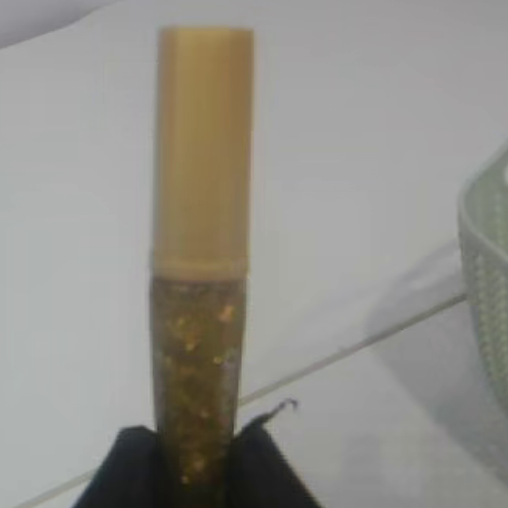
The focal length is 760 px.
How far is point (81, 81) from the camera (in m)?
0.659
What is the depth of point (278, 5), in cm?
70.0
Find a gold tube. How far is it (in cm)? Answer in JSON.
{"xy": [204, 63], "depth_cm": 9.4}
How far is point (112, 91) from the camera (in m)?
0.627
